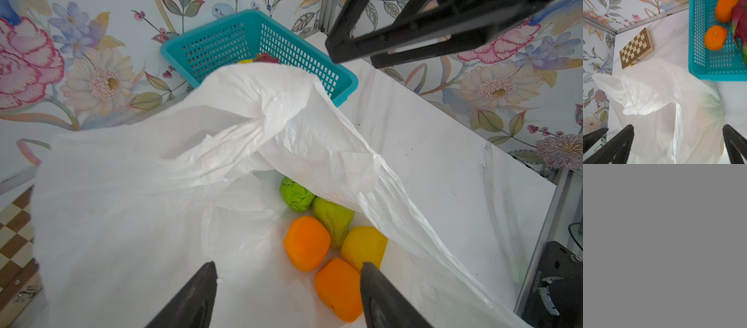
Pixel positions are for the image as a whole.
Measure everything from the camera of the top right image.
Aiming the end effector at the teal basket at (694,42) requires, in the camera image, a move up.
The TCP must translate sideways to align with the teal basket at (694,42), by 6 centimetres to the right.
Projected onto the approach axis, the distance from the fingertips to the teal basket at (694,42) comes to 24 centimetres.
